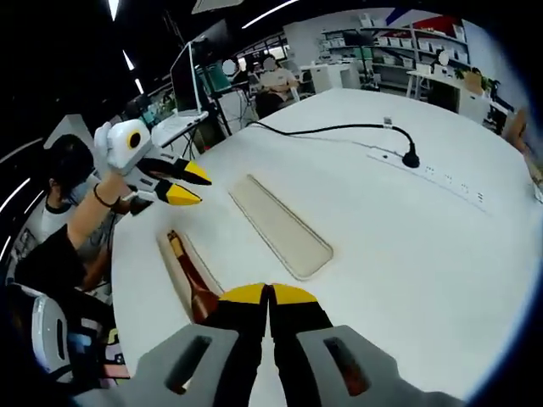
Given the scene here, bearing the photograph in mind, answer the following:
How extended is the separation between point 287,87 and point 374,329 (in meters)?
2.389

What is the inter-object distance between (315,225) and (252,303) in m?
0.108

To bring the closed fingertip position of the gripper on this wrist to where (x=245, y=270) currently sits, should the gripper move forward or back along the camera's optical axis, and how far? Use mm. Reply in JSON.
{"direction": "forward", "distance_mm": 27}

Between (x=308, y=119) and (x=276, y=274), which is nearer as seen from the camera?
(x=276, y=274)

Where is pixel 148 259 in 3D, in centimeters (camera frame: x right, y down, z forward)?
(-16.6, 7.9, 19.7)

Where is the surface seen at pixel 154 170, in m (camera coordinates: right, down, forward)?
(-0.182, -0.051, 0.243)

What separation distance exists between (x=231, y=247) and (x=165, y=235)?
0.117m

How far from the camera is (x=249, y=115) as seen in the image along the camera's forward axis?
201.6 cm

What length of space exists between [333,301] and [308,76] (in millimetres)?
3554

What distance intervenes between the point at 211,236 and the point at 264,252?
0.071 metres

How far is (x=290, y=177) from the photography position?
0.237 m

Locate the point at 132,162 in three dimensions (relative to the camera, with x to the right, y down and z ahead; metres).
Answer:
(-0.195, -0.058, 0.199)

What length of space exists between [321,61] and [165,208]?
522.9 centimetres

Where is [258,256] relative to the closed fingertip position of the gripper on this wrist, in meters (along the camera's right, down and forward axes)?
(-0.021, -0.005, 0.035)

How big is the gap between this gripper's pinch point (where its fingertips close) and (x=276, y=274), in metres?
0.018

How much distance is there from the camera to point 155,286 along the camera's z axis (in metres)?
0.162

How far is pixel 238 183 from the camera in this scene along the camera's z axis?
26.5cm

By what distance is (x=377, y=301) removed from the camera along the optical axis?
0.327 ft

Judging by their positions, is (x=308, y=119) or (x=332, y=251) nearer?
(x=332, y=251)

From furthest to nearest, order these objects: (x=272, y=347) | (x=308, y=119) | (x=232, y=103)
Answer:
1. (x=232, y=103)
2. (x=308, y=119)
3. (x=272, y=347)

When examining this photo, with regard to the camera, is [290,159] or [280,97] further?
[280,97]

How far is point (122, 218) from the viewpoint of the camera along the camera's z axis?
0.319m

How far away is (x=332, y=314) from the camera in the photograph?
0.348 feet

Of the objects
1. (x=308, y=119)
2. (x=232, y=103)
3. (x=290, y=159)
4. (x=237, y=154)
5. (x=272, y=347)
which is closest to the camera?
(x=272, y=347)

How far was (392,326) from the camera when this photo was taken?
0.266 ft

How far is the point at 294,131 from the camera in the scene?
351 mm

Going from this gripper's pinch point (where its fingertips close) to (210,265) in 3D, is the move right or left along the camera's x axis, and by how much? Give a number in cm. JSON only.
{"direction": "left", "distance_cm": 7.0}
